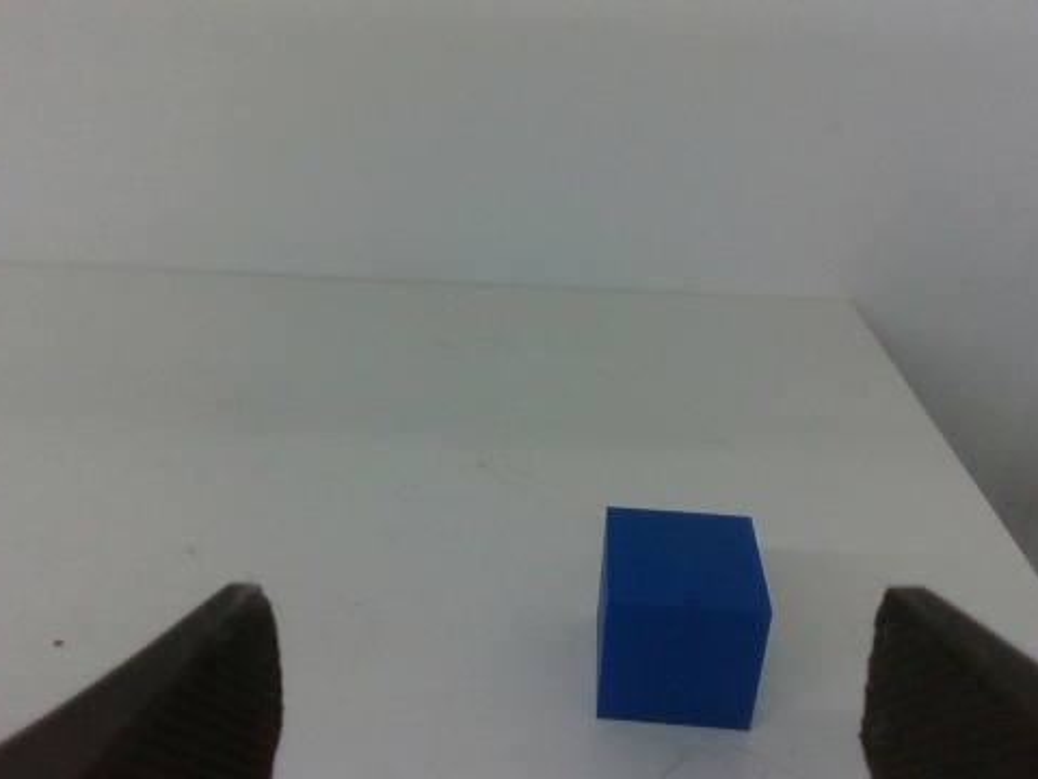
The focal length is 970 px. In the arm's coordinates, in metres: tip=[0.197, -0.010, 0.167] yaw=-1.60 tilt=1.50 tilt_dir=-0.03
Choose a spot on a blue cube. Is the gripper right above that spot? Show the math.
Blue cube: at (684, 619)
Going straight down, the gripper lands: below the image
Offset right in the image ≈ 0.043 m
Offset up in the image ≈ 0.140 m
Image right, in the arm's axes = (cos(yaw), sin(yaw)) = (cos(-1.60), sin(-1.60)) = (-0.029, -1.000)
Image up, in the arm's axes = (-sin(yaw), cos(yaw)) = (1.000, -0.029)
Move = offset right · image right + offset up · image up = 0.043 · (-0.029, -1.000) + 0.140 · (1.000, -0.029) = (0.139, -0.047) m
Target = tip + move = (0.197, -0.010) + (0.139, -0.047) = (0.336, -0.057) m
Distance to move = √(0.139² + (-0.047)²) = 0.147 m
Lined up (within 0.02 m)? 0.147 ≥ 0.02, so no
